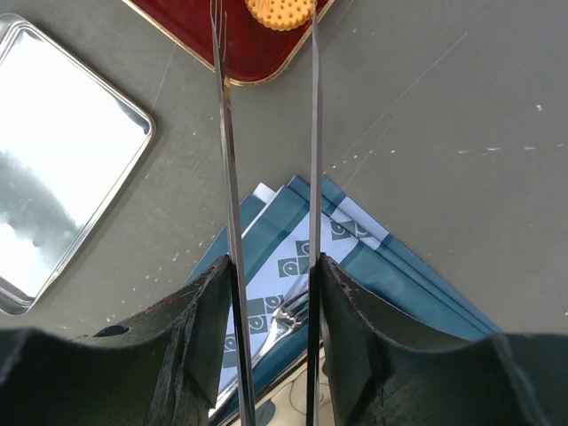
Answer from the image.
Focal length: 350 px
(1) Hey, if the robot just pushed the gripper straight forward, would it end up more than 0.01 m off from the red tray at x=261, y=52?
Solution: Yes
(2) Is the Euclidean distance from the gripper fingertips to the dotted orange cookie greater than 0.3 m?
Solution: No
